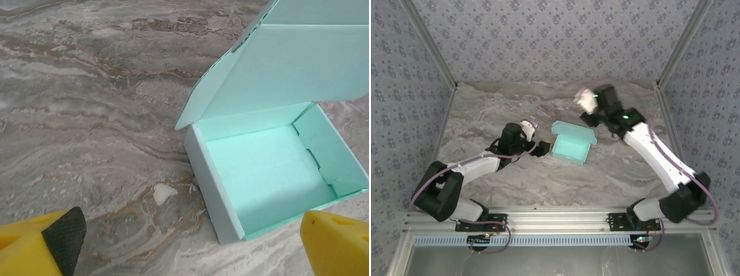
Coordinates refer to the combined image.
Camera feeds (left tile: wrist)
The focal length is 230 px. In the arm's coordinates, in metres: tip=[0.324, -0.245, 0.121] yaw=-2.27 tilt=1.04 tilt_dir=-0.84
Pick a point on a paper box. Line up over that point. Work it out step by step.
Paper box: pixel (271, 167)
Where the gripper would land: (160, 252)
Gap right in the image ≈ 0.112 m
Gap up in the image ≈ 0.085 m
Image right, in the arm's axes = (cos(yaw), sin(yaw)) = (cos(-2.27), sin(-2.27)) = (-0.644, -0.765)
Image up, in the arm's axes = (-sin(yaw), cos(yaw)) = (0.765, -0.644)
Move = gap right × image right + gap up × image up = 0.112 × (-0.644, -0.765) + 0.085 × (0.765, -0.644) = (-0.007, -0.140) m
New position = tip + move = (0.324, -0.245) + (-0.007, -0.140) = (0.317, -0.385) m
Distance to move = √((-0.007)² + (-0.140)²) = 0.140 m
Lined up already (within 0.02 m)? 0.140 ≥ 0.02, so no
